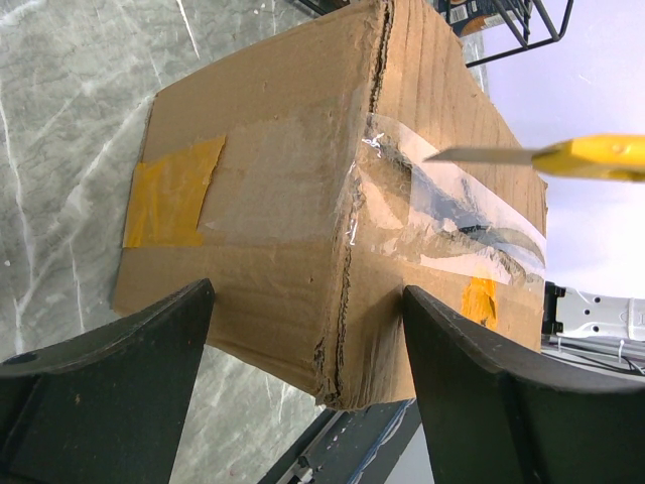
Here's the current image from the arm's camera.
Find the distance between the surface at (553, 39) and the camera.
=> 15.0 inches
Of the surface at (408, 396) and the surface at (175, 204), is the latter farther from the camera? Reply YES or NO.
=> YES
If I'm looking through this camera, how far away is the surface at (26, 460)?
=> 2.5 inches
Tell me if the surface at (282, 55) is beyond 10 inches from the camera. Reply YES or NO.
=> NO
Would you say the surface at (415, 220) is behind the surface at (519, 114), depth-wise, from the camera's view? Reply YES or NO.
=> NO
